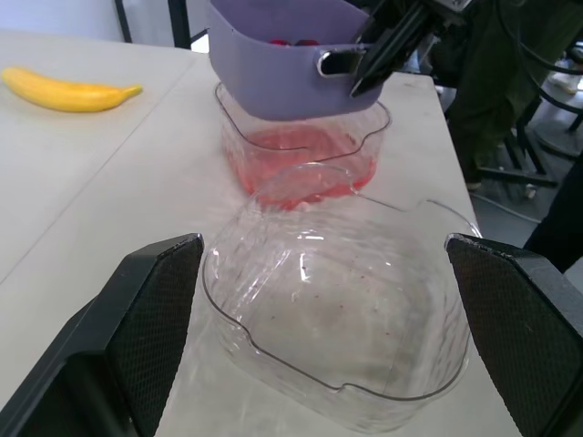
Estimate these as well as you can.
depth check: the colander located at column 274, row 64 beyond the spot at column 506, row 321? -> yes
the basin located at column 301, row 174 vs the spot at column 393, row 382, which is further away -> basin located at column 301, row 174
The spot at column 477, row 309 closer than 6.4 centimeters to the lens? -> no
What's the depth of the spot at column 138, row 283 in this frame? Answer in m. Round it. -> 0.07
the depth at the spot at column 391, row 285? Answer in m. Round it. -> 0.29
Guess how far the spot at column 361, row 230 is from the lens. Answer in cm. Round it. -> 33
